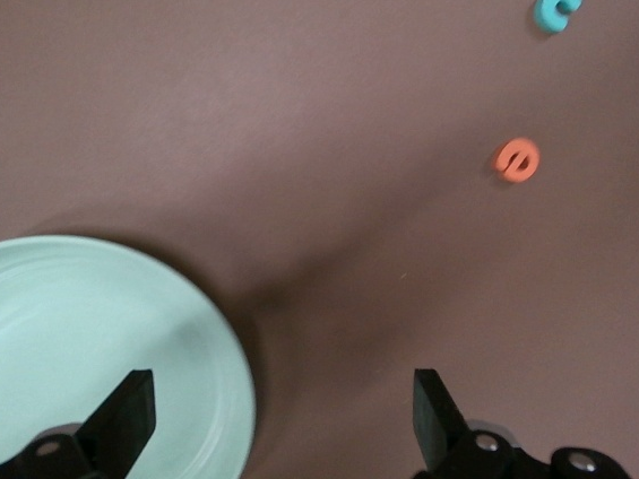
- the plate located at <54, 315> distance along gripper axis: 7.7 centimeters
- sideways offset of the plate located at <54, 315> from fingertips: 13.3 centimeters to the left
